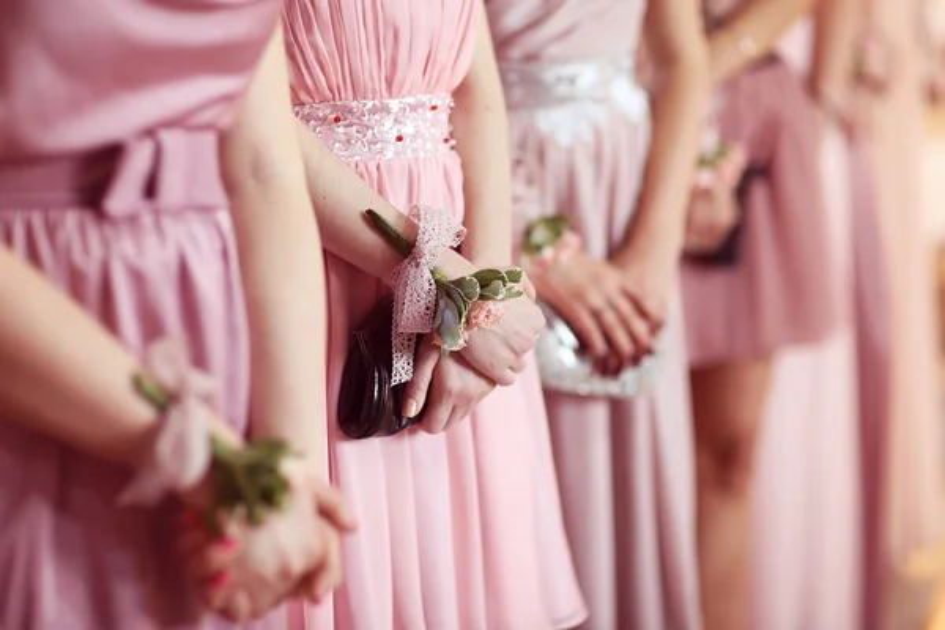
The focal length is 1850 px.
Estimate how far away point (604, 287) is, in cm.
191.8
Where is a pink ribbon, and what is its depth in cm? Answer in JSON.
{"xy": [419, 284], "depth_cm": 156.6}
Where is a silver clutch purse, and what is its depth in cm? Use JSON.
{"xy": [581, 367], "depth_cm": 192.4}
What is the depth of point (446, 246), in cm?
158.7
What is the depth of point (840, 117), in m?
2.54
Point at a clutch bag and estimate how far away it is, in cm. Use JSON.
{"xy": [372, 380], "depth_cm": 158.6}
